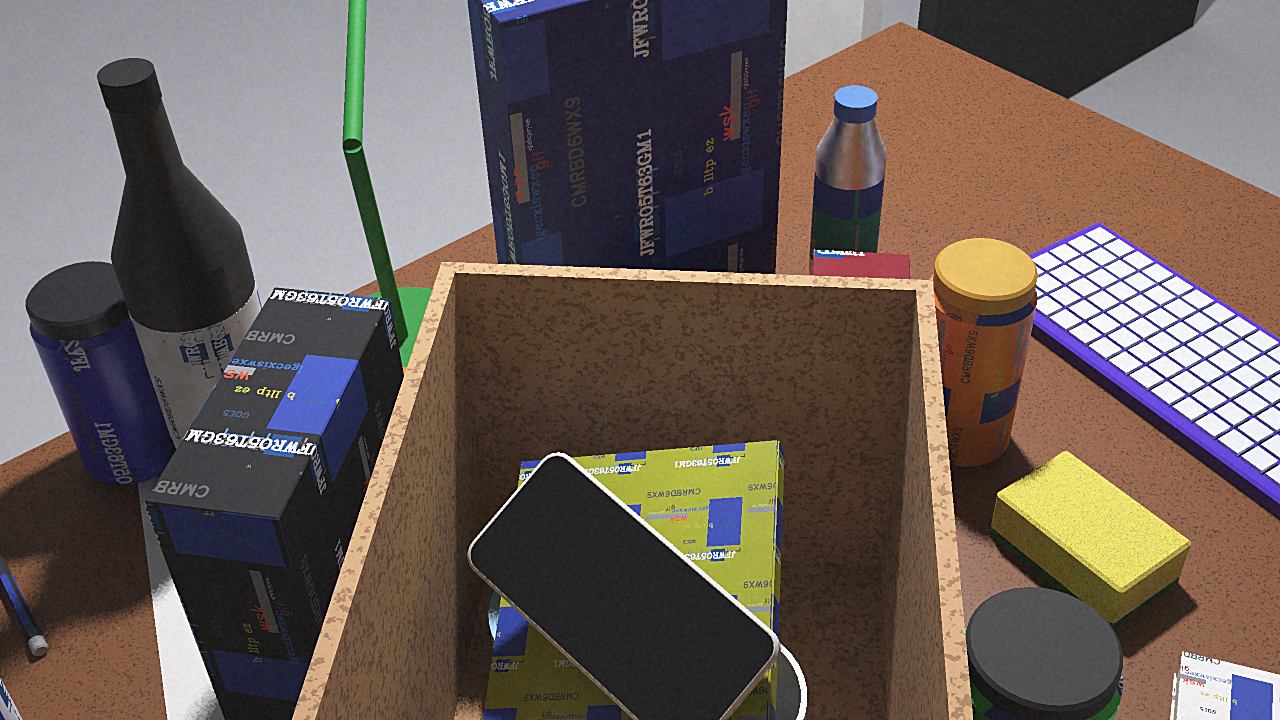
3D dist the bottle at (849, 177) to the sponge at (1089, 538):
12 inches.
the sponge at (1089, 538) depth (from camera):
33 inches.
farther item, the surface at (805, 360) vs the surface at (799, 77):
The surface at (799, 77).
farther of the keyboard at (1166, 353) and the box at (276, 490):
The keyboard.
the surface at (924, 272) depth estimate:
44 inches.
the bottle at (849, 177) distance from lens:
40 inches.
sensor-to-surface at (428, 549) distance:
29 inches.
the surface at (1265, 434) depth estimate:
37 inches.
